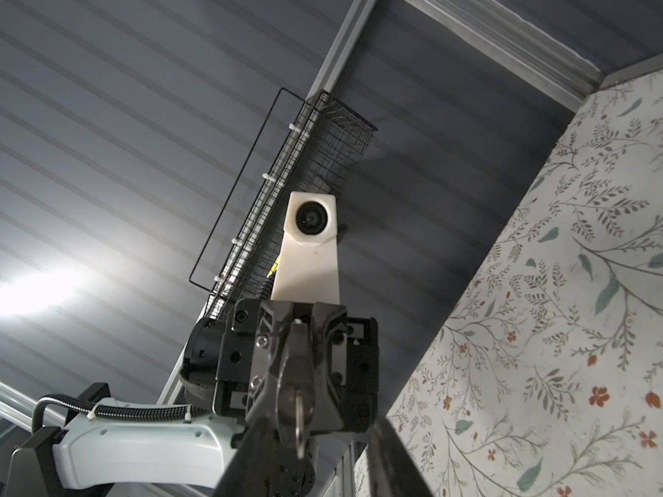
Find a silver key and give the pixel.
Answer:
[299, 426]

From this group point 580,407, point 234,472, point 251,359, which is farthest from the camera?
point 580,407

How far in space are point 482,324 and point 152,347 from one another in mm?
608

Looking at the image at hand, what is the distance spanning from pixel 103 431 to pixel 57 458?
0.051 metres

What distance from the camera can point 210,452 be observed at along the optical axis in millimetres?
291

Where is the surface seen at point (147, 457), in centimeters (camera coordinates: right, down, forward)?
(-17.1, 18.2, 30.3)

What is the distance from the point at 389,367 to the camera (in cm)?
65.7

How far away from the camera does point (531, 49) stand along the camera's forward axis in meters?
0.530

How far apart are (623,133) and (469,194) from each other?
0.724 ft

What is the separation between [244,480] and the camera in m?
0.068

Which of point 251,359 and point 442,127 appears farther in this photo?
point 442,127

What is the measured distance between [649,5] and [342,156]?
1.360 feet

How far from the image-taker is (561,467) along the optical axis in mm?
283

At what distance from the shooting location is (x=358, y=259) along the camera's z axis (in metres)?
0.619

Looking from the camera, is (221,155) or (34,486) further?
(221,155)

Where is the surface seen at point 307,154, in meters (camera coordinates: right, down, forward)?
(-0.043, -0.155, 0.580)

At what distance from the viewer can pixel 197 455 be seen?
294 mm

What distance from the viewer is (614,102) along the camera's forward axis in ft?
1.460
